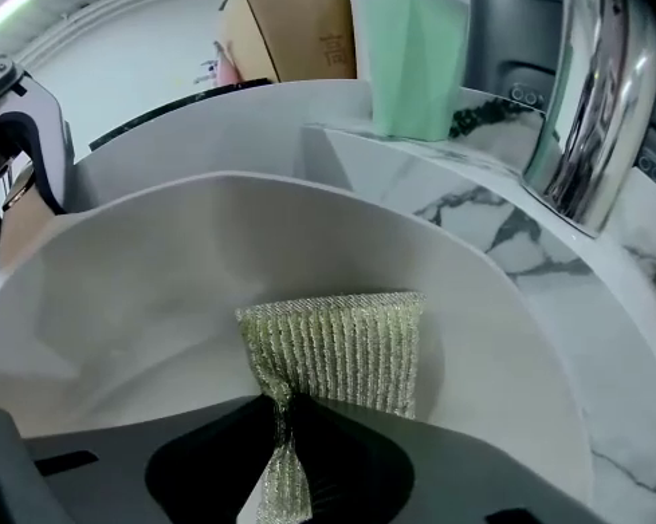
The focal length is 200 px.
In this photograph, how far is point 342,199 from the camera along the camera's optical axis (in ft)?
0.275

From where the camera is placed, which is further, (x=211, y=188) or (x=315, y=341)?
(x=315, y=341)

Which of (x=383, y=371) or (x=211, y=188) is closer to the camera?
(x=211, y=188)

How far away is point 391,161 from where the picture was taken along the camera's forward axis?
0.383 ft

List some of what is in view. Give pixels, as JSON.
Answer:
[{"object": "soft green mesh scrubber", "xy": [341, 345]}]

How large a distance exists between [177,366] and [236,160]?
0.178 m

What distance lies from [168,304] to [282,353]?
0.070m

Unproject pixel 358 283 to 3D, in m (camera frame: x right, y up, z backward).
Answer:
(0.015, -0.010, -0.097)

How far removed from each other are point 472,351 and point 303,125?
217 millimetres

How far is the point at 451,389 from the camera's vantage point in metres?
0.081

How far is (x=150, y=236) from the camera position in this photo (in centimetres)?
7.4

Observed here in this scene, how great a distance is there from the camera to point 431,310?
10.2 cm

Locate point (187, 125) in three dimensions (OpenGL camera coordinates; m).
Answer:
(-0.108, 0.118, -0.129)

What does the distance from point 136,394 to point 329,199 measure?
15.7 centimetres

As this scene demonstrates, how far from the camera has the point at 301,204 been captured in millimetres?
87

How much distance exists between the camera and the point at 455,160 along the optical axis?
0.331 ft

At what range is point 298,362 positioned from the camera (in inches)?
3.94
